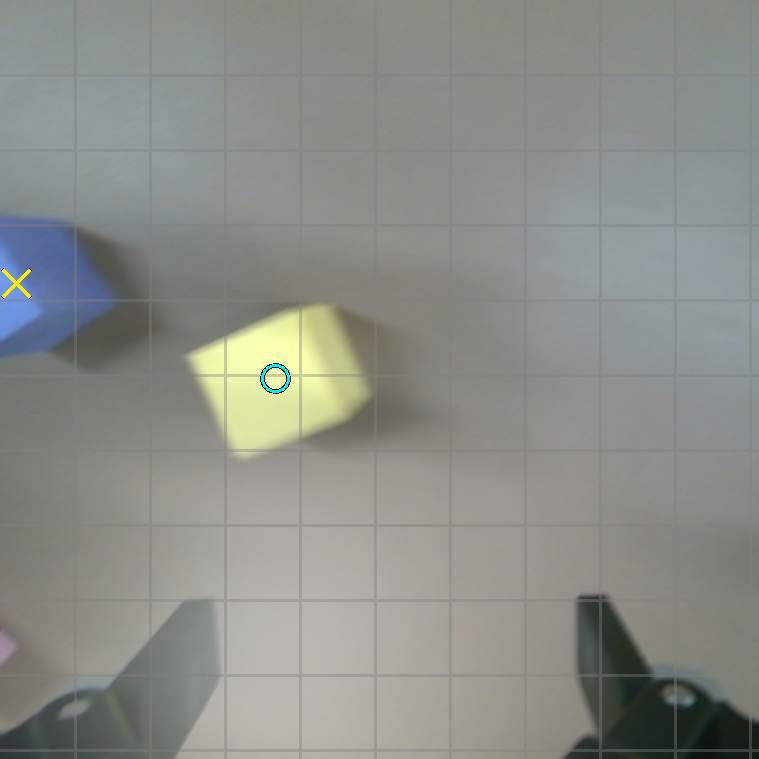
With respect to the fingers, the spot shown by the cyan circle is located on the left.
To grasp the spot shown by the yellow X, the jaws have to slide left.
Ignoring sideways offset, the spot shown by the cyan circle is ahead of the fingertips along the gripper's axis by 15.7 centimeters.
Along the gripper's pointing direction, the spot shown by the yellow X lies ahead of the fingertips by 16.7 centimeters.
